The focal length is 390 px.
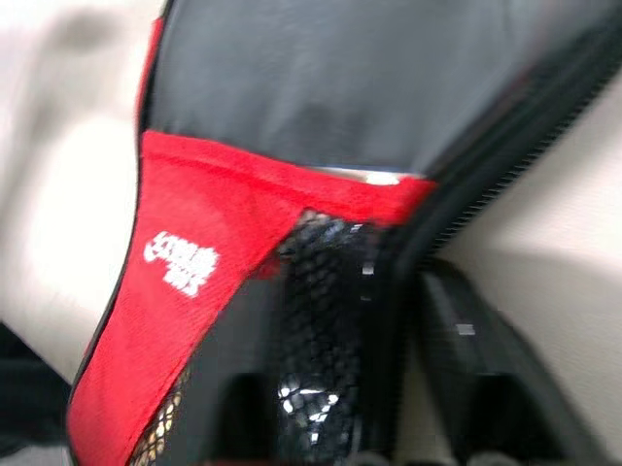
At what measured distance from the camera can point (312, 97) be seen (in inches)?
4.37

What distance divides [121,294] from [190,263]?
0.112 ft

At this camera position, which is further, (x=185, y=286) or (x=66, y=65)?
(x=66, y=65)

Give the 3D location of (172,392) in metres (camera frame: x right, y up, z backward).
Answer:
(-0.038, -0.045, -0.108)

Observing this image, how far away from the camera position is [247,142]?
0.399 feet

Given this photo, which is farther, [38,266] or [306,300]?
[38,266]

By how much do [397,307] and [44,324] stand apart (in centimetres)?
18.7

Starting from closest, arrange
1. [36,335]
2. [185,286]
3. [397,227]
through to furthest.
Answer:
[397,227], [185,286], [36,335]

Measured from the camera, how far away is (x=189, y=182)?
0.118 metres

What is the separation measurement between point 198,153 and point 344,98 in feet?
0.156

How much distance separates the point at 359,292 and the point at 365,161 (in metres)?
0.032

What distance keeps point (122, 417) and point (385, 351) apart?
86 mm

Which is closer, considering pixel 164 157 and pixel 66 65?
pixel 164 157

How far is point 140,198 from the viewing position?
0.131m

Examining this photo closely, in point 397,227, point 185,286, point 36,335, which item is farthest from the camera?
point 36,335

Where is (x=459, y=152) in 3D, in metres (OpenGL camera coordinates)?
(0.031, 0.016, -0.077)

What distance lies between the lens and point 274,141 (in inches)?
4.64

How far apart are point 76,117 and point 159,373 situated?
0.580ft

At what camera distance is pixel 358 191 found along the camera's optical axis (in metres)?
0.087

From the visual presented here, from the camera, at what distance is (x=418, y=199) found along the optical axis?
3.13 inches

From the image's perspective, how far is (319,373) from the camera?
0.084 metres

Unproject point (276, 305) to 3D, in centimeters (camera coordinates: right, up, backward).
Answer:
(-0.6, -1.4, -7.6)

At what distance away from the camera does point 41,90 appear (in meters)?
0.247
